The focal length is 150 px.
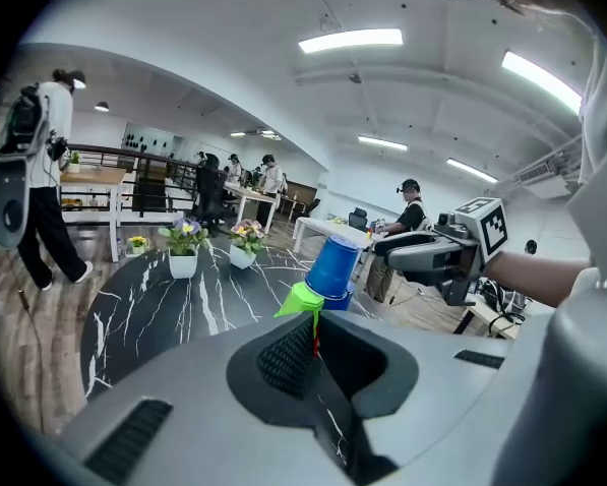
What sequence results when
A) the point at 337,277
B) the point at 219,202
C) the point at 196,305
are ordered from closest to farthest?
the point at 337,277
the point at 196,305
the point at 219,202

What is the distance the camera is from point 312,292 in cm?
21.6

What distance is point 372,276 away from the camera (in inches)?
74.71

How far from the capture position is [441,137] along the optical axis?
82.85 inches

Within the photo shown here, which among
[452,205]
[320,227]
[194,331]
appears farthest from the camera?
[452,205]

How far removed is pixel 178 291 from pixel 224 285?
11.5cm

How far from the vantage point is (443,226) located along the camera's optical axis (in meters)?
0.186

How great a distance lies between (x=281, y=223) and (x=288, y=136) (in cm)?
228.2

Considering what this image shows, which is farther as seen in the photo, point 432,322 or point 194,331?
point 432,322

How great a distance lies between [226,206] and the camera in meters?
2.128

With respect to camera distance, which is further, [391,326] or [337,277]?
[337,277]

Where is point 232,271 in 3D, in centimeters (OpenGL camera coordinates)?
(-21.7, -8.9, -44.8)

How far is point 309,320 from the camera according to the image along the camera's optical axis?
3.87 inches

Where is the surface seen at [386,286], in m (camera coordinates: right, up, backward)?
(1.149, -0.612, -1.931)

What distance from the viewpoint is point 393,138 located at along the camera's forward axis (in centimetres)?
306.3

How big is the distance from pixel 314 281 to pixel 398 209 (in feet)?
15.178

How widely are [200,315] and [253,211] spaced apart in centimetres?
415.8

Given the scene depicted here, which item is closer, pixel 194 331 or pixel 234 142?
pixel 194 331

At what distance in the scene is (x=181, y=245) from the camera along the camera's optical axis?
0.298 metres

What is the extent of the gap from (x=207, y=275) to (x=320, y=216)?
189.82 inches

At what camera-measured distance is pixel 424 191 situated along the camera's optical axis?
3432mm

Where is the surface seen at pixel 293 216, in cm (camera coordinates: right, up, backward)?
(-36.0, 94.3, -532.1)

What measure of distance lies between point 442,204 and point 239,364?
5080 mm
